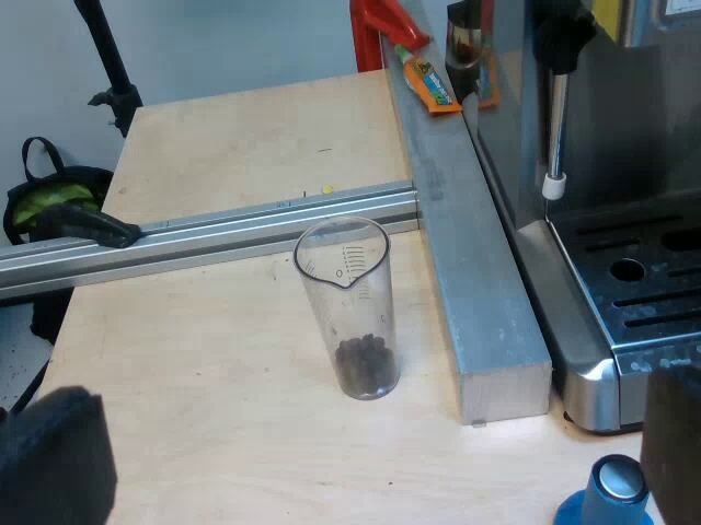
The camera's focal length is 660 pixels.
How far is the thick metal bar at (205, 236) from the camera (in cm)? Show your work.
True span ≈ 3.7 cm
Edges: (202, 216), (210, 262)
Span in the image = sqrt((210 - 202)^2 + (262 - 216)^2) = 47 px
Depth = focal length * true span / span in the image = 660 * 3.7 / 47 = 52.0 cm
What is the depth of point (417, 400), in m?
0.413
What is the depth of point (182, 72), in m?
1.267
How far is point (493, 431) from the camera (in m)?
0.392
